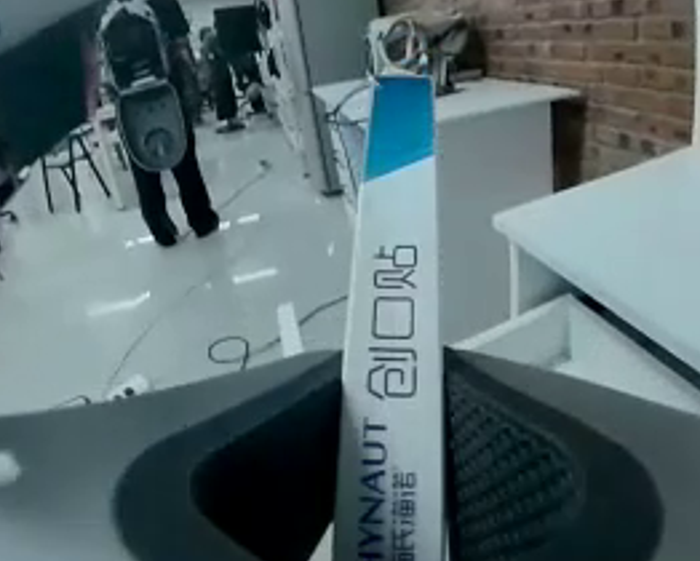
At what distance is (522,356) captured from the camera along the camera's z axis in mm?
448

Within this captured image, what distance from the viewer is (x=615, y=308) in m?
0.264

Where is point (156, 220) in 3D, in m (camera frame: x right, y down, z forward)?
(-1.138, -0.307, 2.287)

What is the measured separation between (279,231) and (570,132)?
1.648 m

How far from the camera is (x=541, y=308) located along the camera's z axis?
1.437ft

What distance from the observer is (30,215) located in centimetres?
332.7

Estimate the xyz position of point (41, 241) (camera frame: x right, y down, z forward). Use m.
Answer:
(-2.313, -0.160, 2.733)

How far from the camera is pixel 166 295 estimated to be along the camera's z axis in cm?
191.9

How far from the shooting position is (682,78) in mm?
628

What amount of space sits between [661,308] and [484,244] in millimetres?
919

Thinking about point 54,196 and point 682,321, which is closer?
point 682,321

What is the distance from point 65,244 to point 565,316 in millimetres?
3138

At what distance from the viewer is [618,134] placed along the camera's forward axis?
876mm

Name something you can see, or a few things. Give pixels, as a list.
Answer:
- box (388, 372)

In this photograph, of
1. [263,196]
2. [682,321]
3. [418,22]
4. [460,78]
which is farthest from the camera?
[263,196]

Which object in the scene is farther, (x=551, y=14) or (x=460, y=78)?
(x=460, y=78)

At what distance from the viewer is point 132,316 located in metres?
1.810

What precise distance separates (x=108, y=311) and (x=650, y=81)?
2270 millimetres
